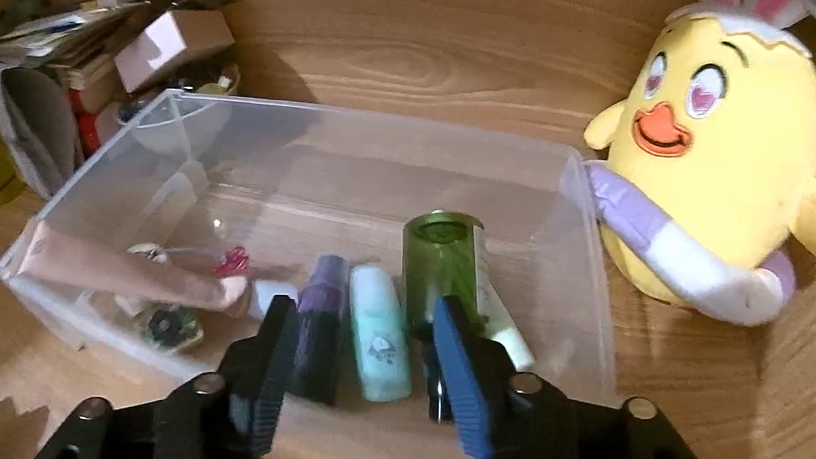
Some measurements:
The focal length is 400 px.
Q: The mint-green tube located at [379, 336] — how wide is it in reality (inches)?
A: 0.9 inches.
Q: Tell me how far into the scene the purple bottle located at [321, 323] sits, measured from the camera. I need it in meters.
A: 0.177 meters.
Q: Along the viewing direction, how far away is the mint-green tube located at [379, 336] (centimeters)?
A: 17.6 centimeters.
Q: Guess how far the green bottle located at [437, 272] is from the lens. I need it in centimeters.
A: 17.5 centimeters.
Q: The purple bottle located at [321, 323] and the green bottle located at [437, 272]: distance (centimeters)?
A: 5.7 centimeters.
